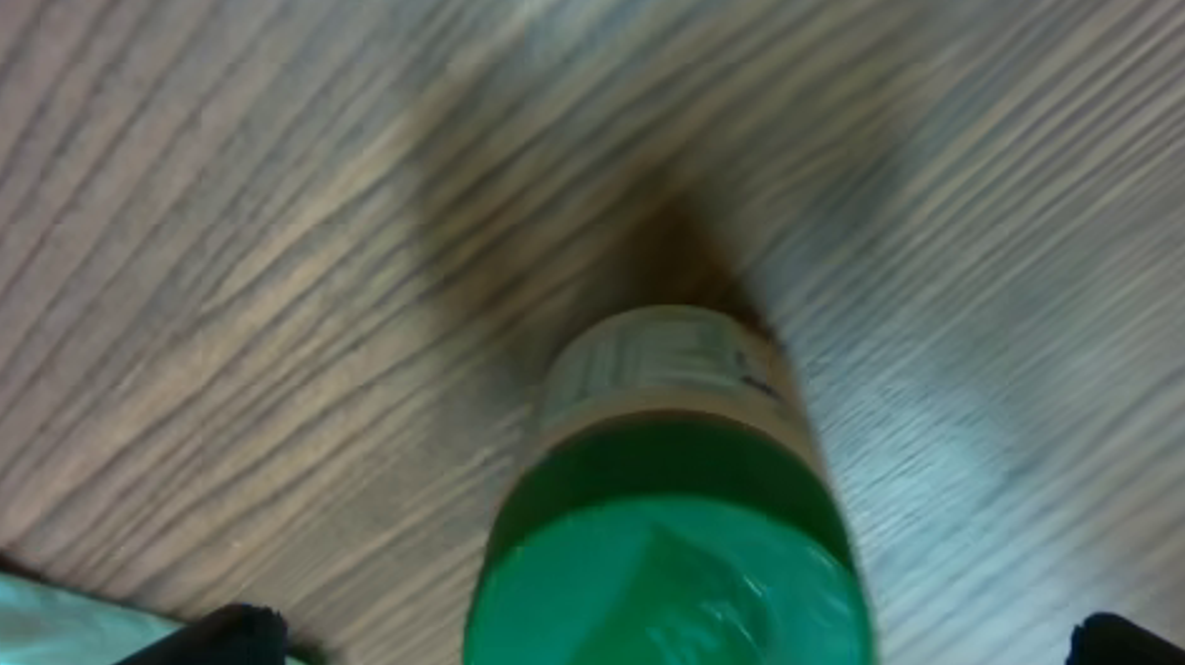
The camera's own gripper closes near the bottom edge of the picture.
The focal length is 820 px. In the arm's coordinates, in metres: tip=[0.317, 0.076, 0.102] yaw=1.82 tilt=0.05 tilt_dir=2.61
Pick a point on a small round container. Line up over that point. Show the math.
Small round container: at (666, 653)
Spot straight below the gripper: (672, 533)
Error right in the image ≈ 0.000 m
Error up in the image ≈ -0.022 m
Image right, in the arm's axes = (cos(yaw), sin(yaw)) = (cos(1.82), sin(1.82)) = (-0.247, 0.969)
Image up, in the arm's axes = (-sin(yaw), cos(yaw)) = (-0.969, -0.247)
Move = error right * image right + error up * image up = 0.000 * (-0.247, 0.969) + (-0.022) * (-0.969, -0.247) = (0.021, 0.005) m
New position = tip + move = (0.317, 0.076) + (0.021, 0.005) = (0.338, 0.081) m
Distance to move = sqrt(0.021^2 + 0.005^2) = 0.022 m
Lined up already (within 0.02 m)? 0.022 >= 0.02, so no
